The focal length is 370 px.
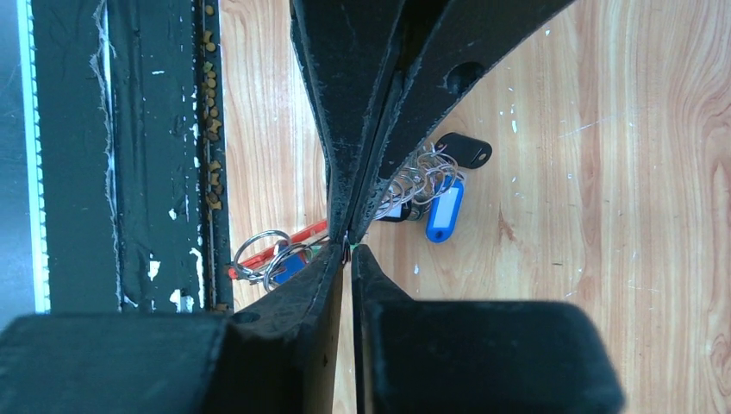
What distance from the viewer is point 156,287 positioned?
27.8 centimetres

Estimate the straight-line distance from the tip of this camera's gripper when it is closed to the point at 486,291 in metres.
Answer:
0.163

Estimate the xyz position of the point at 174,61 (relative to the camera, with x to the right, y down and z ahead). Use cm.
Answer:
(-13.8, -10.5, 27.0)

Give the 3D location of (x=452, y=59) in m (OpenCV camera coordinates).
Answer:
(0.018, -0.029, 0.073)

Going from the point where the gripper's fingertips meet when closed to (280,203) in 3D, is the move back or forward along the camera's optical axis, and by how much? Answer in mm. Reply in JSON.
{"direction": "forward", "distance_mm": 123}

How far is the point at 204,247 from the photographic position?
0.912 ft

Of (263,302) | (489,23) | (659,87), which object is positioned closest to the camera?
(489,23)

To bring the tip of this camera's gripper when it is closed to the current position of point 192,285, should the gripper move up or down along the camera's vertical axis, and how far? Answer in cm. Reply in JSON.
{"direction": "down", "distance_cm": 4.3}

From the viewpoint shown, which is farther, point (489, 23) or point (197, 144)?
point (197, 144)

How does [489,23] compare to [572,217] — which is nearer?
[489,23]

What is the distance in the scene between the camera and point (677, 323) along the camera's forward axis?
0.269 metres

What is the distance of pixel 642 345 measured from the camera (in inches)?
10.65

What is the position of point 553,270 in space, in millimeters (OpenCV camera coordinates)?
(141, 48, 270)

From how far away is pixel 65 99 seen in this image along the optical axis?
0.269 meters

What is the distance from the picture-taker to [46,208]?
27.3cm

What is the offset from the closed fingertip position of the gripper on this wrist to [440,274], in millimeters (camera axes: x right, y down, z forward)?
(64, 33, 123)

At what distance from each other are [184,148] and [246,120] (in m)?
0.052

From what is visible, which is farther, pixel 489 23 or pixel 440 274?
pixel 440 274

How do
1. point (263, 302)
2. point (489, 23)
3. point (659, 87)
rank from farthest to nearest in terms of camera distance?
point (659, 87), point (263, 302), point (489, 23)

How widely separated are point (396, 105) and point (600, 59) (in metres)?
0.253

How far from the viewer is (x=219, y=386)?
0.136 feet

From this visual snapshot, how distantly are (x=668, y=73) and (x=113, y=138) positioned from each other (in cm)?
40.5

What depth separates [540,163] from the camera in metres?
0.267

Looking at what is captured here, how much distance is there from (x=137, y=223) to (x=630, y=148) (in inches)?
14.43

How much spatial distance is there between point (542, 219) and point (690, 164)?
0.371 ft

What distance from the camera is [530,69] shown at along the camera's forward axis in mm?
264

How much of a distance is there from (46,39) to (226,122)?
0.472 ft
